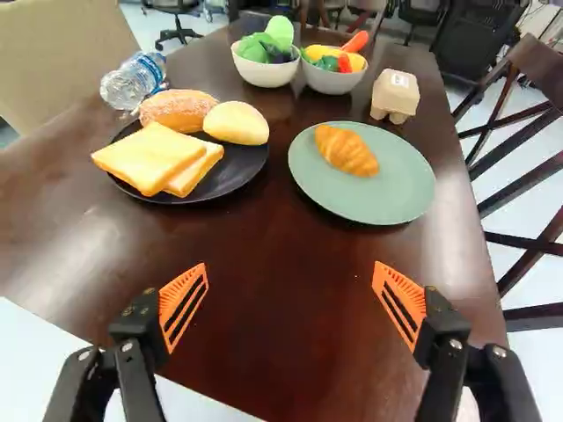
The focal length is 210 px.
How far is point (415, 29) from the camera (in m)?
2.51
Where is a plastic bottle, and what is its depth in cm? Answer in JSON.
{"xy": [134, 81], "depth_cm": 39.8}
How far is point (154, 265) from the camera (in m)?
0.25
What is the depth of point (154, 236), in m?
0.27
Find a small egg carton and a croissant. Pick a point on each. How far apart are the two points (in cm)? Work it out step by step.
Small egg carton: pixel (395, 94), depth ≈ 44.2 cm
Croissant: pixel (347, 152), depth ≈ 35.3 cm
Gap across the image ≈ 19.8 cm
Depth gap = 44.2 - 35.3 = 8.9 cm
Distance = √(gap across the image² + depth gap²) = √(19.8² + 8.9²) = 21.7 cm
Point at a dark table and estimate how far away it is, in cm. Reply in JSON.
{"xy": [264, 351], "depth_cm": 21.2}
